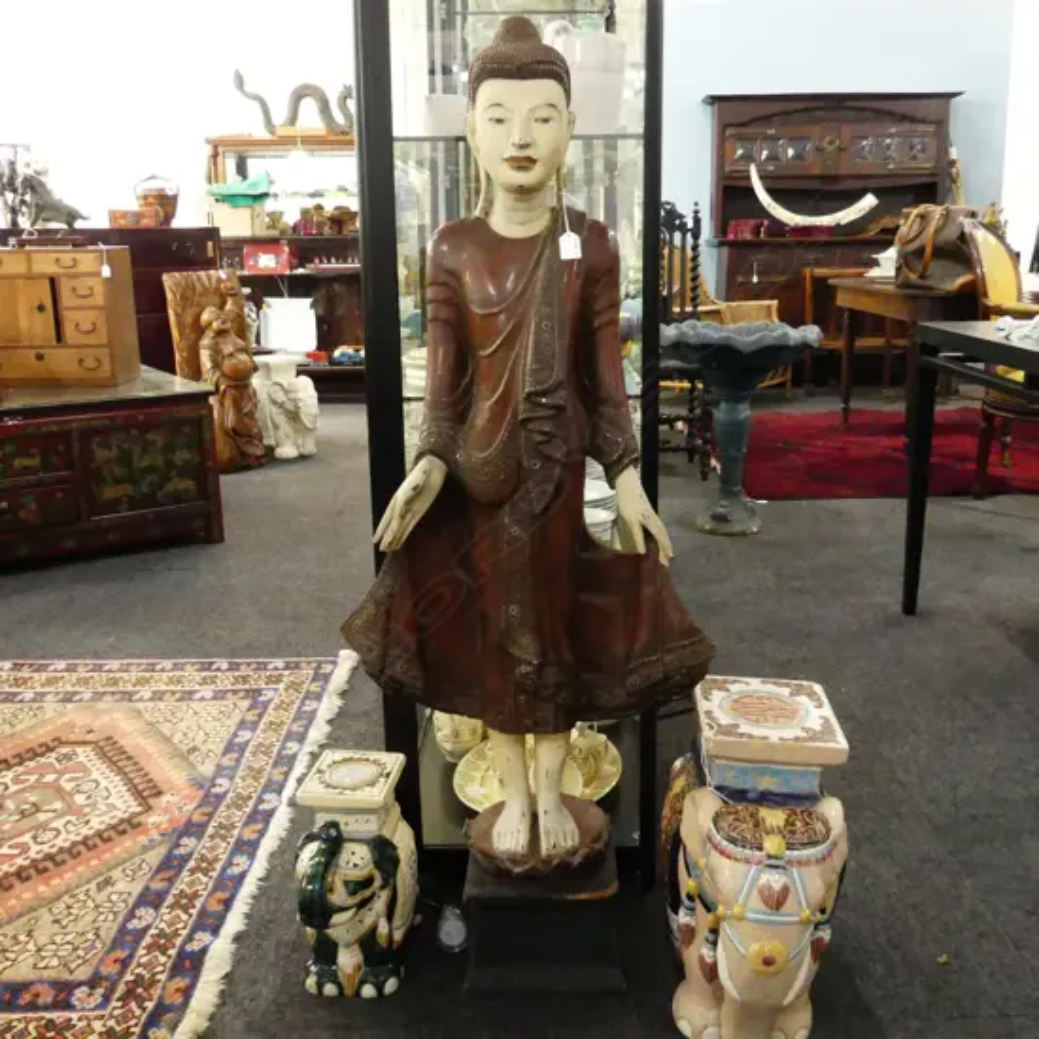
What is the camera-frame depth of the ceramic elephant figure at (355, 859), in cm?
164.7
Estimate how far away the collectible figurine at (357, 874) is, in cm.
164.7
